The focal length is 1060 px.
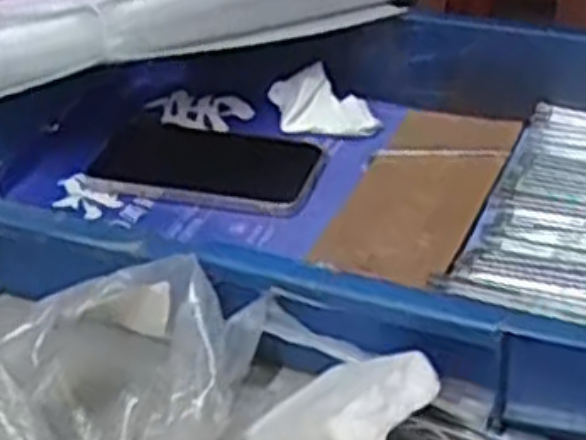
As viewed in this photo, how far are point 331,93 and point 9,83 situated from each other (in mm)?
208

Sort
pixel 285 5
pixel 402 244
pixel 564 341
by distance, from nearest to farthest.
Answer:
pixel 564 341, pixel 402 244, pixel 285 5

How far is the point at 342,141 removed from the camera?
691 millimetres

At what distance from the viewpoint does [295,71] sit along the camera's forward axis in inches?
28.33

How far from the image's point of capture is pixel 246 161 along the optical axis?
696mm

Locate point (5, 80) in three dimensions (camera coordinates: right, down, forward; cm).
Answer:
(-16.6, -8.1, 60.8)

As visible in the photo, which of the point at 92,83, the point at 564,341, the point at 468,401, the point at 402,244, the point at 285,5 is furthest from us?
the point at 92,83

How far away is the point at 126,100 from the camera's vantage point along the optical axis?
2.433 ft

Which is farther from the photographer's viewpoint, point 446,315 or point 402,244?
point 402,244

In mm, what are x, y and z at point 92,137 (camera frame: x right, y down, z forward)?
(-134, -55, 704)

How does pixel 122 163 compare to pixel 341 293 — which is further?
pixel 122 163

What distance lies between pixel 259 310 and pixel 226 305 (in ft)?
0.057

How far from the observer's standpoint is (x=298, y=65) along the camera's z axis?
716 mm

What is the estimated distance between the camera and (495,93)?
0.678 m

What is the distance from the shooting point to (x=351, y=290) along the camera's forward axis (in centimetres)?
47.2

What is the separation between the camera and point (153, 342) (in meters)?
0.514

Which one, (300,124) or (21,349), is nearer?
(21,349)

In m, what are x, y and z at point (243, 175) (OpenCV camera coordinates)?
(-0.033, -0.030, 0.701)

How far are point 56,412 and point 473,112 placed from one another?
1.120 ft

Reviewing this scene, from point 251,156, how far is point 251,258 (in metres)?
0.217

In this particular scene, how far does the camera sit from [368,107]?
2.288 ft

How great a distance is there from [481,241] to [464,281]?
2.13 inches

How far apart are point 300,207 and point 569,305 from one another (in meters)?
0.176
